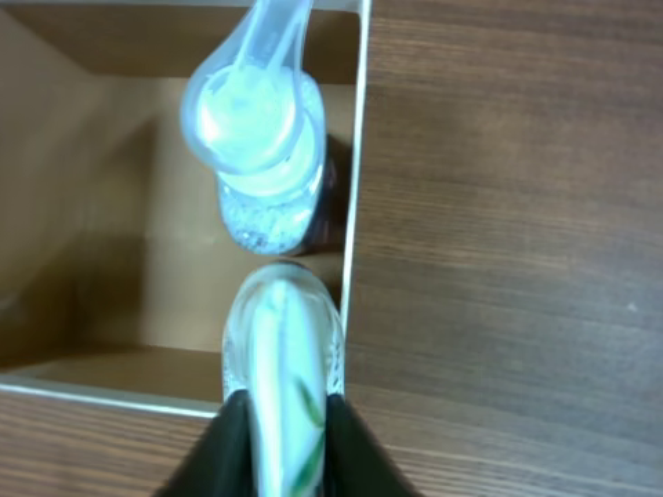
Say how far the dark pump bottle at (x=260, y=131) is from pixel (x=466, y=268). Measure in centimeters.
19.9 centimeters
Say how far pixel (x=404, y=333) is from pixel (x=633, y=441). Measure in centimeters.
15.2 centimeters
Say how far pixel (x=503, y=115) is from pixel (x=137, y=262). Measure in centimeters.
25.6 centimeters
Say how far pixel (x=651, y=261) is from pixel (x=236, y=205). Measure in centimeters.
25.6 centimeters
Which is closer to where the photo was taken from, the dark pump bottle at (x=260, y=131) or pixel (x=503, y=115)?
the dark pump bottle at (x=260, y=131)
